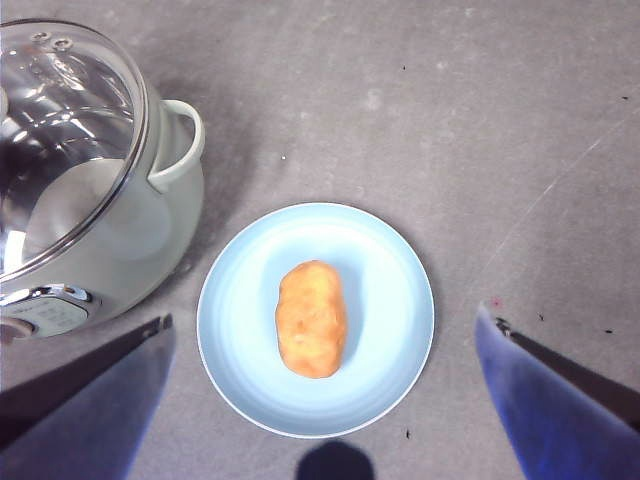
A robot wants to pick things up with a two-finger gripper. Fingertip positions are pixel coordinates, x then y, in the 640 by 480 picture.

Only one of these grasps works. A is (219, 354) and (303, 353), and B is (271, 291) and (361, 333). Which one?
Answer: B

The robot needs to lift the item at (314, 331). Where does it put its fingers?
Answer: [[267, 328], [360, 314]]

